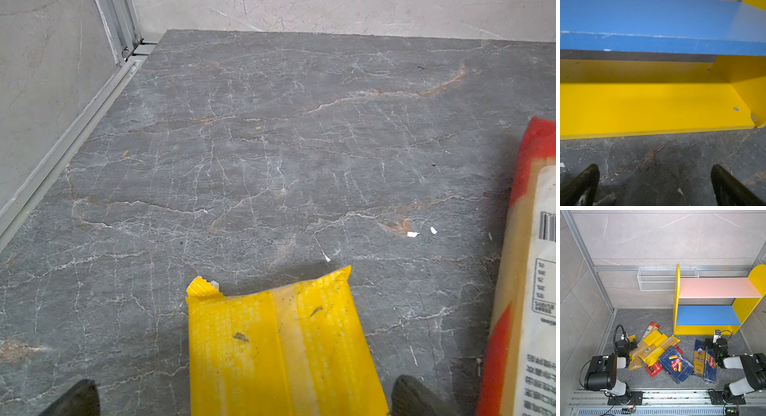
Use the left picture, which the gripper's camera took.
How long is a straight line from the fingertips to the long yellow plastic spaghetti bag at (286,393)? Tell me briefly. 3.1cm.
